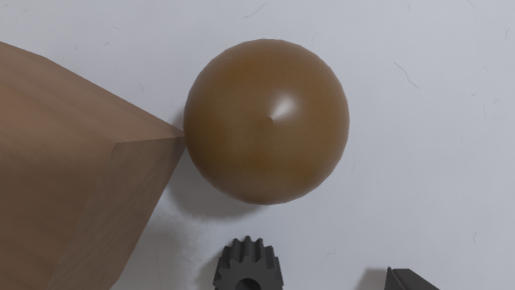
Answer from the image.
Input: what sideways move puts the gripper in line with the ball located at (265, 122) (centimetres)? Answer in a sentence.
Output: The TCP must translate sideways to align with the ball located at (265, 122), by 1.1 centimetres to the right.
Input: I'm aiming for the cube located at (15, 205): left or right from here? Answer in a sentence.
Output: To reach the cube located at (15, 205), the hand has to go left.
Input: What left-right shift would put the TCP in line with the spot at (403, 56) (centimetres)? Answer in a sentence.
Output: The sideways correction needed to align the end effector with the spot at (403, 56) is 5.8 centimetres to the right.
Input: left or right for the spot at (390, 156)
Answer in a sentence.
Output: Horizontally, the spot at (390, 156) is offset from the gripper to the right.
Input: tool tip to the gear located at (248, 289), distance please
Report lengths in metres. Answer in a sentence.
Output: Measured from the fingertips, the gear located at (248, 289) is 0.010 metres away.
